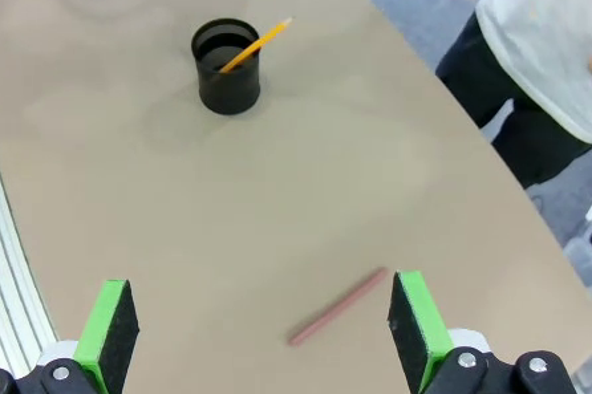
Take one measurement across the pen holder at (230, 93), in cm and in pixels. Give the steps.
Real span ≈ 12.1 cm
Edge pixels: (224, 19), (226, 114)
Apparent span = √((226 - 224)² + (114 - 19)²) = 95 px
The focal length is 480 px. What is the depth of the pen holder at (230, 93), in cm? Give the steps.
Depth = focal length · real span / apparent span = 480 · 12.1 / 95 = 61.1 cm
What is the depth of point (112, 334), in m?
0.112
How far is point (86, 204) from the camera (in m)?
0.575
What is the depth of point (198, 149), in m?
0.607
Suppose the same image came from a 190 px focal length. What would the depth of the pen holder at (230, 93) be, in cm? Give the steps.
Depth = focal length · real span / apparent span = 190 · 12.1 / 95 = 24.2 cm
